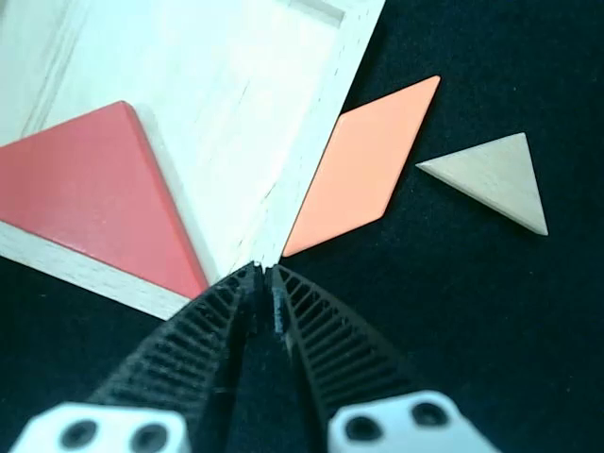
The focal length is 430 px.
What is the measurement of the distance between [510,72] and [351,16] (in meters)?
0.06

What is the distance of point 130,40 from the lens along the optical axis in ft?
0.44

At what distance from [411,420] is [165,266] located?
0.09 meters

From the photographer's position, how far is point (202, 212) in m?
0.14

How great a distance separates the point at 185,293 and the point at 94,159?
0.05m

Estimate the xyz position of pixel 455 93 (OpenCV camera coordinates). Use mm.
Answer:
(52, -42, 142)

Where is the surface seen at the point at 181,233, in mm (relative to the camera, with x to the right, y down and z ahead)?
(-36, 4, 135)

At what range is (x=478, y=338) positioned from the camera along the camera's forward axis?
14.9 centimetres

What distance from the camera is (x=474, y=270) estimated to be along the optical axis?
14.7cm

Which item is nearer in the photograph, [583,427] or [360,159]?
[360,159]

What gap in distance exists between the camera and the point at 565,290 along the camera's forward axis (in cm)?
14.9

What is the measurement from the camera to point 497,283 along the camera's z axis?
14.8 cm

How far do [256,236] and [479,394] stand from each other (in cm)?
9.7

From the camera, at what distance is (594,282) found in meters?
0.15

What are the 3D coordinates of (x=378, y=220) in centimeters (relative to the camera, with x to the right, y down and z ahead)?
(2.8, 0.0, 14.4)

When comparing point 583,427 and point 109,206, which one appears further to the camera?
point 583,427

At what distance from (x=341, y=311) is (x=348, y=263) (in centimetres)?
3.8

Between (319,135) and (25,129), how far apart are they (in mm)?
92

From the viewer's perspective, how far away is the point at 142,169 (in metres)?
0.13

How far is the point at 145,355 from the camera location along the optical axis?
0.09 metres
